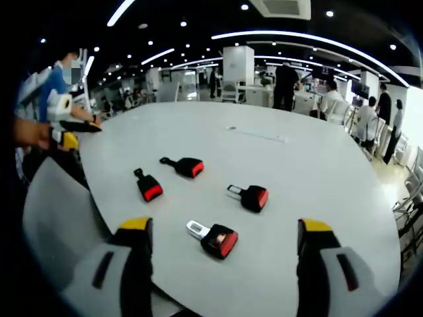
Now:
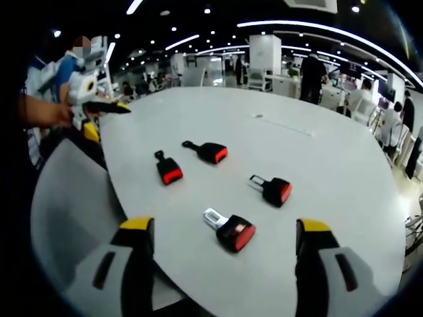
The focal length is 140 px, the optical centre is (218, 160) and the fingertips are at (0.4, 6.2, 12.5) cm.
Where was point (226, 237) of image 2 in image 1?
[210, 245]
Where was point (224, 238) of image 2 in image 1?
[209, 247]
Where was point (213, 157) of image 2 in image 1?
[190, 171]
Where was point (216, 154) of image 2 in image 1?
[193, 168]
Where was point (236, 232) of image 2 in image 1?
[219, 240]
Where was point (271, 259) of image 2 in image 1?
[258, 262]
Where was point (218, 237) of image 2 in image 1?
[203, 246]
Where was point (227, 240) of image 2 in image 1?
[212, 248]
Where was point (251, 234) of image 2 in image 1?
[234, 240]
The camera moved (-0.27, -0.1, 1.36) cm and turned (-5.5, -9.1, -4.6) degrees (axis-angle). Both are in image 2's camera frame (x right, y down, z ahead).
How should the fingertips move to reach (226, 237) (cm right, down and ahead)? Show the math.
Same point in image 1: (210, 245)
Lens distortion: too large to triangulate
Estimated depth ≈ 17.9 cm
Right of the camera ≈ 1.2 cm
Down from the camera ≈ 11.0 cm
From the fingertips = (right, down, depth) − fingertips = (1.2, 11.0, 17.9) − (0.4, 6.2, 12.5) = (0.8, 4.8, 5.4) cm
Between the fingers? no
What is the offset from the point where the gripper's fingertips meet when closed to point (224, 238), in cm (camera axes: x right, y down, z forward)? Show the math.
Same point in image 1: (209, 247)
Lens distortion: too large to triangulate
Estimated depth ≈ 18.1 cm
Right of the camera ≈ 1.0 cm
Down from the camera ≈ 11.4 cm
From the fingertips = (right, down, depth) − fingertips = (1.0, 11.4, 18.1) − (0.4, 6.2, 12.5) = (0.6, 5.2, 5.6) cm
Between the fingers? no
